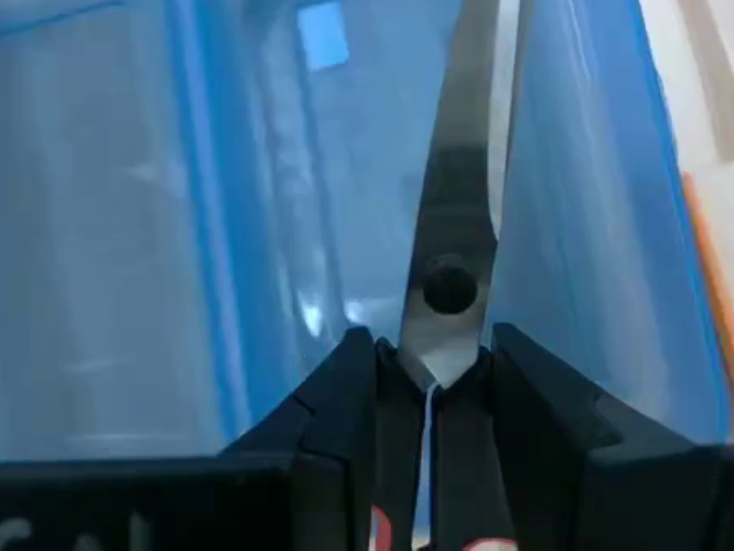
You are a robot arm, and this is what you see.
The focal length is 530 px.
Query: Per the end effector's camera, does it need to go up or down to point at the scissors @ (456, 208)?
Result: The gripper should go up.
